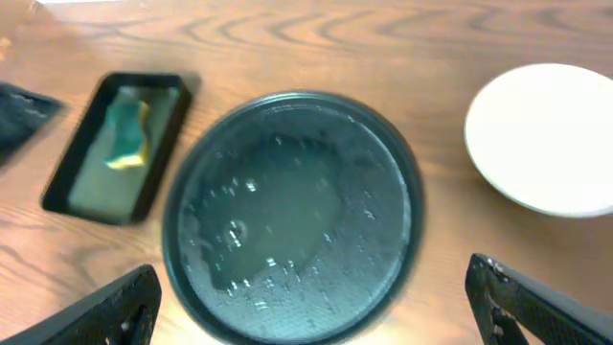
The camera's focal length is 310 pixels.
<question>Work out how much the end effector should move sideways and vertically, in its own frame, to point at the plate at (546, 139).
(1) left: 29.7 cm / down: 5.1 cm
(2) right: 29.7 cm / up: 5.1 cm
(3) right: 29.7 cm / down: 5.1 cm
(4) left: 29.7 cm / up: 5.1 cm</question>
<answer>3</answer>
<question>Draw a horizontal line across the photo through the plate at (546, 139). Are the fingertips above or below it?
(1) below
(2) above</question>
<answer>1</answer>
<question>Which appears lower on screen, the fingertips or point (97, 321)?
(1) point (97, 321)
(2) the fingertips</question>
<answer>1</answer>
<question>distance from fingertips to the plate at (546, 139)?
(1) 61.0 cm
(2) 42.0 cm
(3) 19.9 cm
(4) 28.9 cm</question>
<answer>2</answer>
